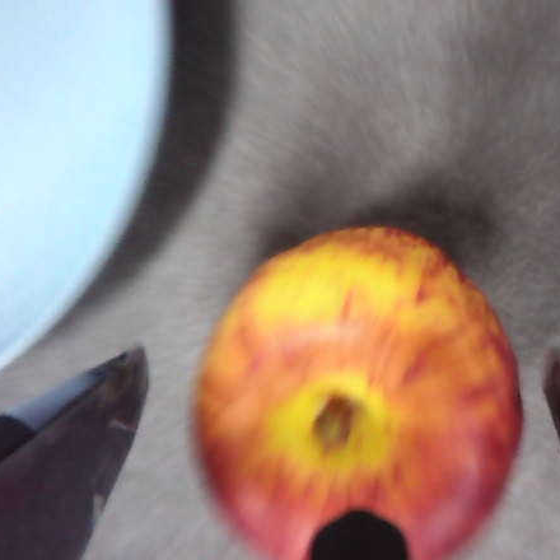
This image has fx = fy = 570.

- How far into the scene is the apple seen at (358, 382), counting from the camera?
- Roughly 106 mm
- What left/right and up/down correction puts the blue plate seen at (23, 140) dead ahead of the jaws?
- Left 96 mm; up 42 mm
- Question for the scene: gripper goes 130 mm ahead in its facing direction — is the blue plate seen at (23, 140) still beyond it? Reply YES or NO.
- NO
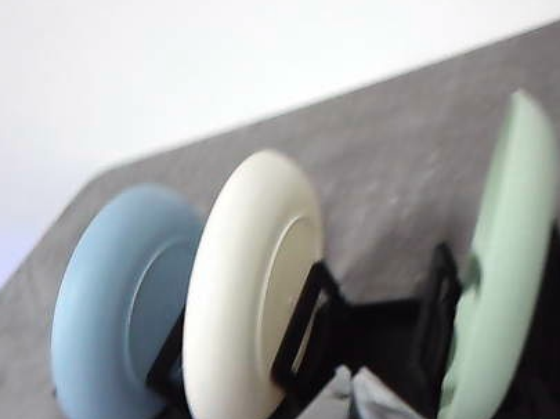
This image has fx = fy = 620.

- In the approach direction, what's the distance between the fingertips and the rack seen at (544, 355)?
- Roughly 171 mm
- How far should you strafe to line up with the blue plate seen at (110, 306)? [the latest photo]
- Left 165 mm
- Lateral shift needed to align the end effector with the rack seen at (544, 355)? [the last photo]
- Right 99 mm
